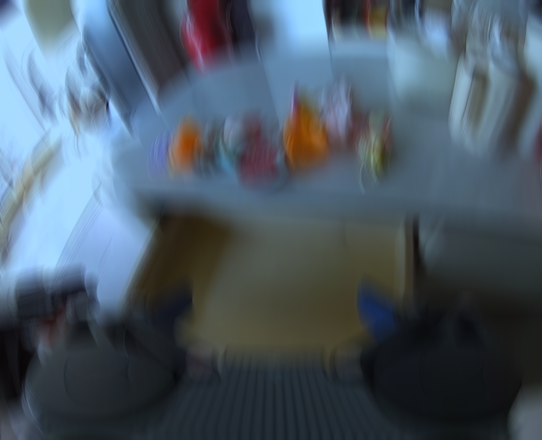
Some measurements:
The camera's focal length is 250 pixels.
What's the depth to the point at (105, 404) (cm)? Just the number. 3.6
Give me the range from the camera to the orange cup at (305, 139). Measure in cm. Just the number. 29.5
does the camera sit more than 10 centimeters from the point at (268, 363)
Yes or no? No
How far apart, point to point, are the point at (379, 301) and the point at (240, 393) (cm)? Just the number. 7.6
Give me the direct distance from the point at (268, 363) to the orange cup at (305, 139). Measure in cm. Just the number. 28.0
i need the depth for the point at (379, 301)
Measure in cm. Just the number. 9.7
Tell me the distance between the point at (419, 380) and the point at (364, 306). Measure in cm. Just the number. 6.8
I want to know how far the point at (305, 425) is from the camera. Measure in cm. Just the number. 3.7
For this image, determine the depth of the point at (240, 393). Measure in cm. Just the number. 4.5
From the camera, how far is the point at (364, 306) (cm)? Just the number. 10.9
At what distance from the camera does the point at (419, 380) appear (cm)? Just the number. 4.2
